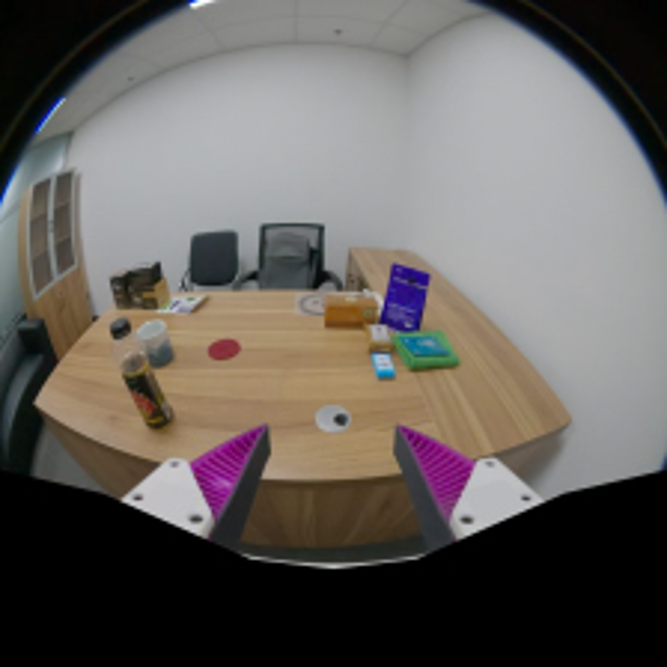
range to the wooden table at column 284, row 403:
51.5 cm
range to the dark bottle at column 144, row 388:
35.9 cm
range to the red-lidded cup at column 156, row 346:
53.1 cm
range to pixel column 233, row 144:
144.7 cm
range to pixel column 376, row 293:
102.3 cm
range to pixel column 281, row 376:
58.2 cm
